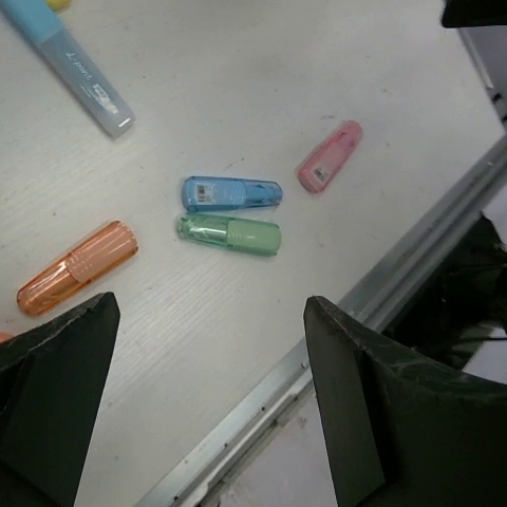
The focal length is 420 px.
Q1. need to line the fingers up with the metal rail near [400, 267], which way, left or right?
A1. Right.

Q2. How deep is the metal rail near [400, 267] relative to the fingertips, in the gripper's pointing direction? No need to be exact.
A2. About 17cm.

